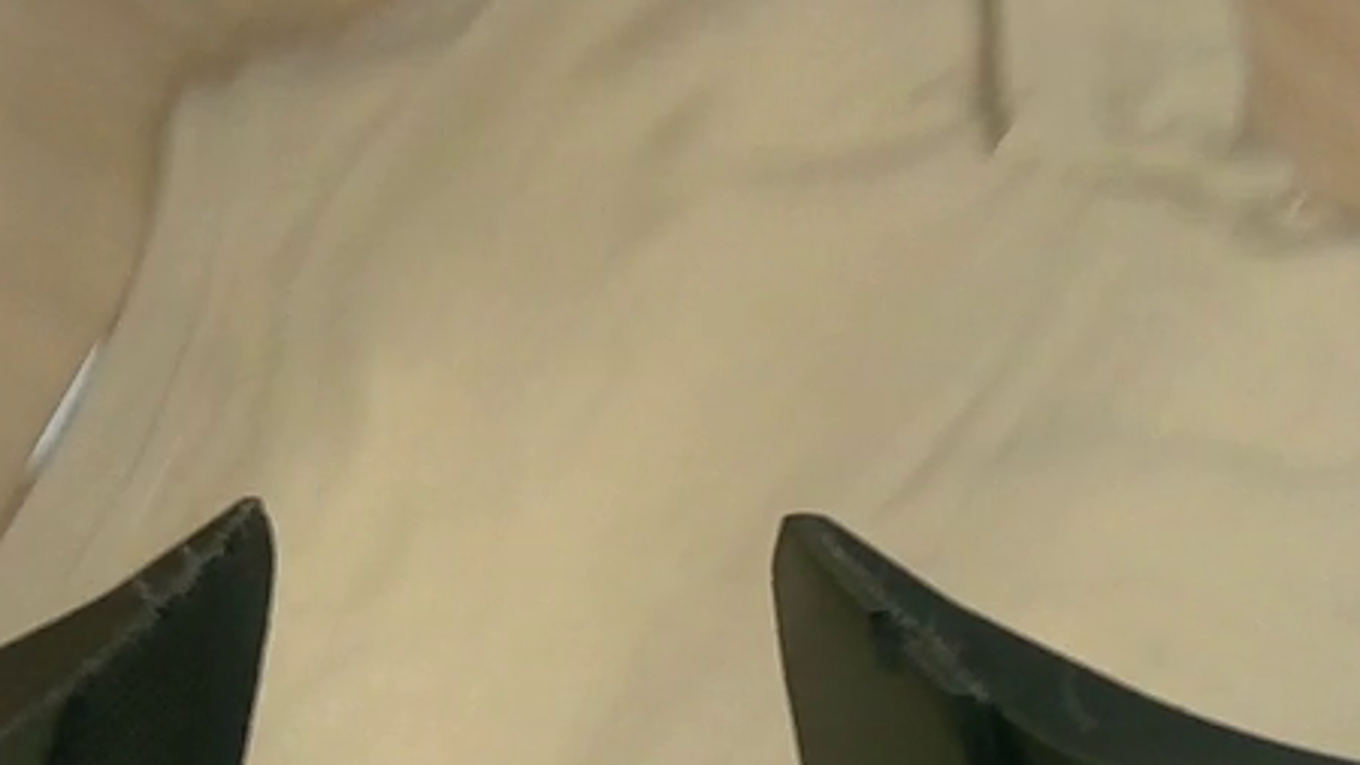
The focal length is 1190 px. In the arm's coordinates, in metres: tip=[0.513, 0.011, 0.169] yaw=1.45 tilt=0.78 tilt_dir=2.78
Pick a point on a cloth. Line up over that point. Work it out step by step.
Cloth: at (808, 173)
Spot straight below the gripper: (398, 392)
Offset right in the image ≈ 0.106 m
Offset up in the image ≈ 0.055 m
Image right, in the arm's axes = (cos(yaw), sin(yaw)) = (cos(1.45), sin(1.45)) = (0.121, 0.993)
Image up, in the arm's axes = (-sin(yaw), cos(yaw)) = (-0.993, 0.121)
Move = offset right × image right + offset up × image up = 0.106 × (0.121, 0.993) + 0.055 × (-0.993, 0.121) = (-0.042, 0.112) m
New position = tip + move = (0.513, 0.011) + (-0.042, 0.112) = (0.471, 0.123) m
Distance to move = √((-0.042)² + 0.112²) = 0.120 m
Lined up to begin with (within 0.02 m)? 0.120 ≥ 0.02, so no
